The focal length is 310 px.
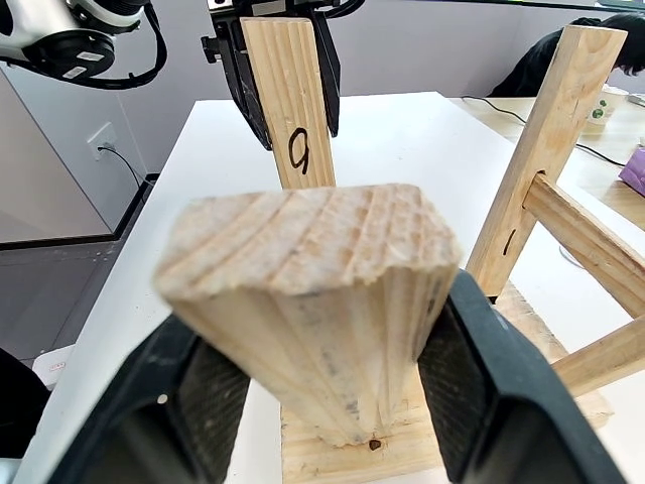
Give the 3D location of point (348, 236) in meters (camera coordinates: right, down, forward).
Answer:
(0.004, -0.003, 0.060)

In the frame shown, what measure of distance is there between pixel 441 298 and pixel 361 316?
18mm

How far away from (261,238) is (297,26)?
11.7 cm

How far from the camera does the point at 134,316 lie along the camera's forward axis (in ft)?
0.992

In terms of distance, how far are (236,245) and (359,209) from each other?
0.087ft

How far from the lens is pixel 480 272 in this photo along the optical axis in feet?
0.795

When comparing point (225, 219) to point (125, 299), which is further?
point (125, 299)

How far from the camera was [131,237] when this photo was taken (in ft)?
1.298

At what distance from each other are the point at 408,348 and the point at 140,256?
38.4 centimetres

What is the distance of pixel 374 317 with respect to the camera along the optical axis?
0.205 ft

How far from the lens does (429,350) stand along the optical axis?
7.1 cm

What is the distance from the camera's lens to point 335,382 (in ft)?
0.259

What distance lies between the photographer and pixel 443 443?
6.7 cm

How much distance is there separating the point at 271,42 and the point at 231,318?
126 mm

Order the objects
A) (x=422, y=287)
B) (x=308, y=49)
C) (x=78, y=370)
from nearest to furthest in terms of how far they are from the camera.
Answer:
(x=422, y=287), (x=308, y=49), (x=78, y=370)

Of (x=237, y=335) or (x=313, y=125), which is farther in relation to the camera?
(x=313, y=125)

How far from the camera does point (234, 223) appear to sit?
0.065m

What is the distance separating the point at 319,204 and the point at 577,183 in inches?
22.79

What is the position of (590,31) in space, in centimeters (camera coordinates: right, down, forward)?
(11.8, -10.0, 13.4)

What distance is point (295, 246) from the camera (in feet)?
0.196

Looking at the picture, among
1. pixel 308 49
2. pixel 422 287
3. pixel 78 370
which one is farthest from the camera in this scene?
pixel 78 370

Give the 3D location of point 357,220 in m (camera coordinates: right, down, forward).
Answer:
(0.006, -0.007, 0.063)

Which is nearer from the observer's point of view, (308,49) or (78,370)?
(308,49)
